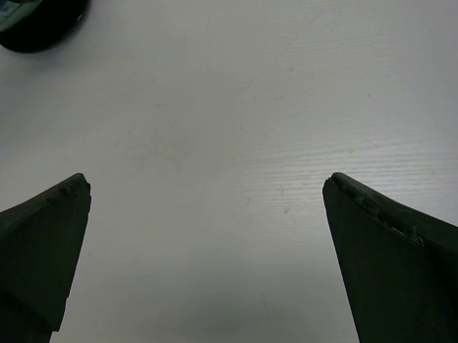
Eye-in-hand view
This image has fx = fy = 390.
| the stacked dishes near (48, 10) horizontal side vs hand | left |
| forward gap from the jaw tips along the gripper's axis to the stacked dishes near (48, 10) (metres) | 0.36 |
